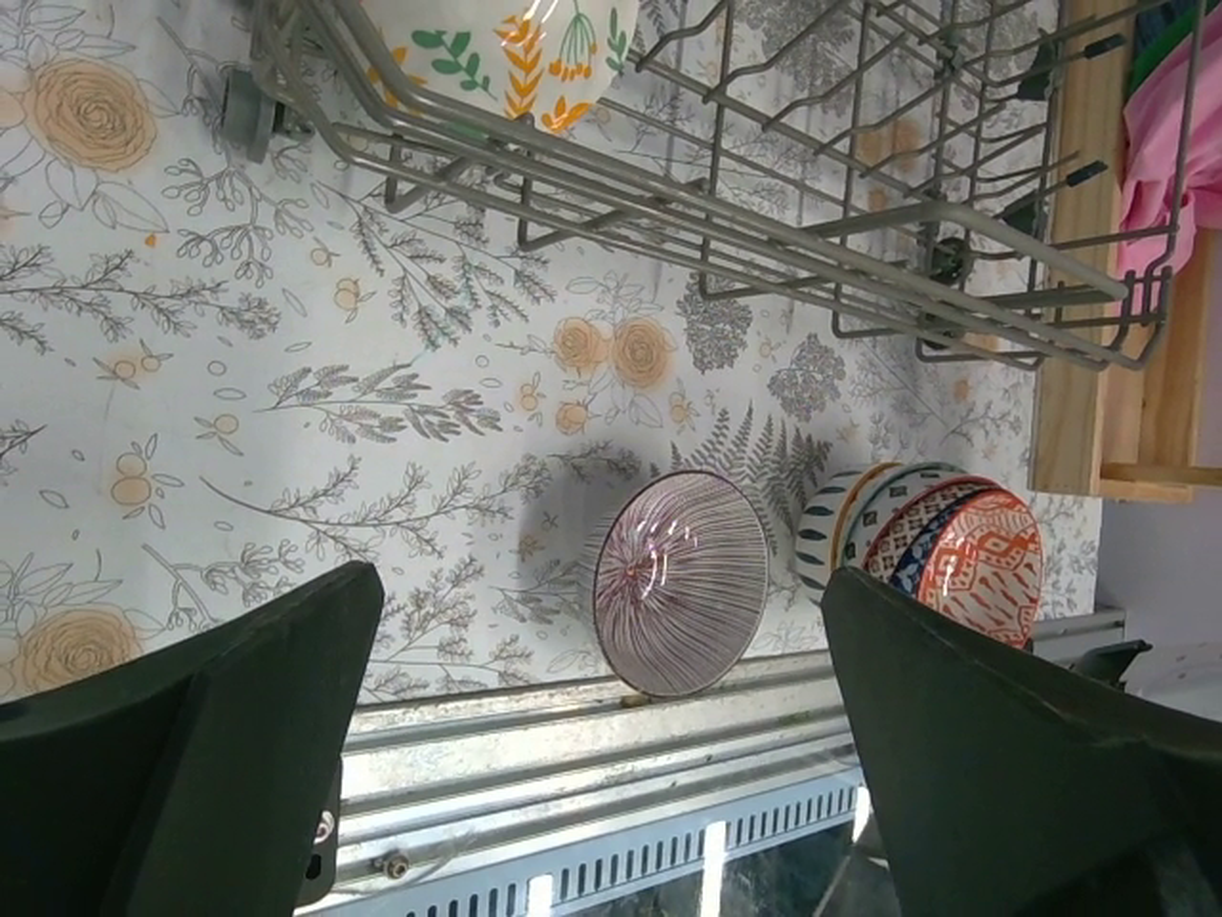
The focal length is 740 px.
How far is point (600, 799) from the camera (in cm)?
41.6
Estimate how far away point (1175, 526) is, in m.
0.774
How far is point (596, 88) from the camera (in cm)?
28.0
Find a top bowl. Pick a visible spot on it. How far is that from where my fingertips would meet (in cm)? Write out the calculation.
Where the fingertips would meet: at (596, 563), depth ≈ 14.9 cm
Top bowl: at (676, 564), depth ≈ 41.4 cm
Ahead = object depth − fingertip depth = 41.4 − 14.9 = 26.5 cm
Right of the fingertips ≈ 3.8 cm
Down from the fingertips ≈ 3.4 cm
Distance = √(ahead² + right² + down²) = √(26.5² + 3.8² + 3.4²) = 27.0 cm
